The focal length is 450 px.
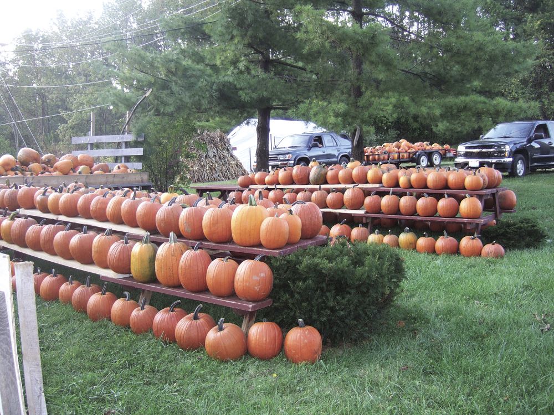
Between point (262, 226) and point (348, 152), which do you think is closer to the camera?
point (262, 226)

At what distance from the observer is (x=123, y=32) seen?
31.7 meters

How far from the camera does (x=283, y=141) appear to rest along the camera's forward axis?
1803cm

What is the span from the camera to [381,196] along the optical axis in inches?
307

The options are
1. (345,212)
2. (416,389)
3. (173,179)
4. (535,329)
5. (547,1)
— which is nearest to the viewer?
(416,389)

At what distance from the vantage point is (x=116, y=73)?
10.1 meters

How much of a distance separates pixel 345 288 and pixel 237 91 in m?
7.19

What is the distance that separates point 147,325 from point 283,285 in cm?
127

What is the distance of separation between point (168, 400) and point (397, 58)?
7149 millimetres

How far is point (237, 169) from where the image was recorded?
942 inches

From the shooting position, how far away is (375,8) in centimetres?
973

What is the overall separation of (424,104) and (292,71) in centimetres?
370

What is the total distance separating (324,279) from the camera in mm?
3623

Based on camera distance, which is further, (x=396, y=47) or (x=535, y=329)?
(x=396, y=47)

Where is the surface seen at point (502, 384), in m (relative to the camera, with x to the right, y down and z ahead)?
(1.43, 1.13, 2.83)

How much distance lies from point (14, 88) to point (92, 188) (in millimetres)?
35466

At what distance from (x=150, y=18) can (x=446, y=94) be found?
38810mm

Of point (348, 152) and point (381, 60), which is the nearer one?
point (381, 60)

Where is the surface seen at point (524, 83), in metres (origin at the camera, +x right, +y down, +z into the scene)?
(11.51, -5.75, 20.73)

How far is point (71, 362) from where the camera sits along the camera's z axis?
3.42 metres

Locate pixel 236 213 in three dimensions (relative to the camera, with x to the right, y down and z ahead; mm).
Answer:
(-341, 54, 3791)

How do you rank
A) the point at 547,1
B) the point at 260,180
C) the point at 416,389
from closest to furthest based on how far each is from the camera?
the point at 416,389, the point at 260,180, the point at 547,1

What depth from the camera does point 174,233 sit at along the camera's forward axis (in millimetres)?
4047
